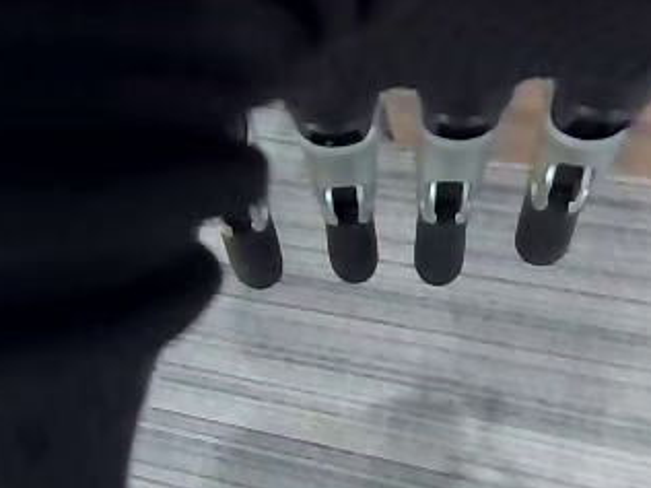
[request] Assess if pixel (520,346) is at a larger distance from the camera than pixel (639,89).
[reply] yes
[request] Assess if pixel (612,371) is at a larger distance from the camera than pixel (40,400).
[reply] yes
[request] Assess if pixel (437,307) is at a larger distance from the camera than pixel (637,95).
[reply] yes
